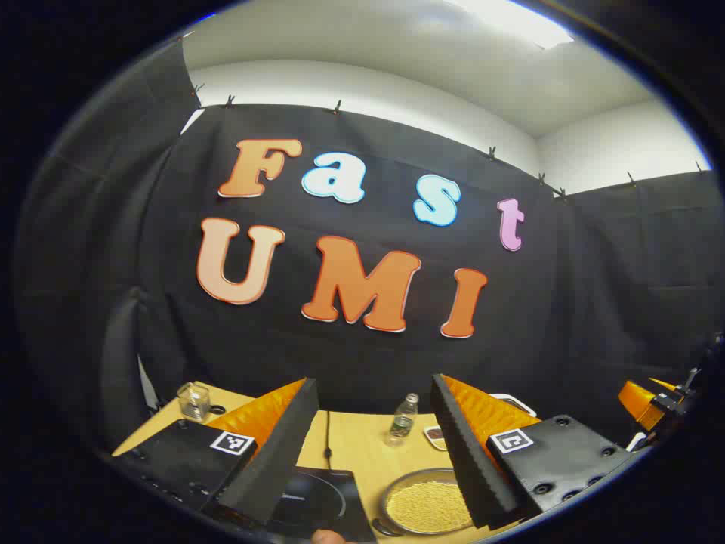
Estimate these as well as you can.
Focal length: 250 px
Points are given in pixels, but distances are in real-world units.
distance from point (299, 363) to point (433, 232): 665 mm
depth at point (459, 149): 811 mm
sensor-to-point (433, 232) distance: 770 mm
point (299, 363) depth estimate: 724 mm
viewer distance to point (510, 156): 1194 mm
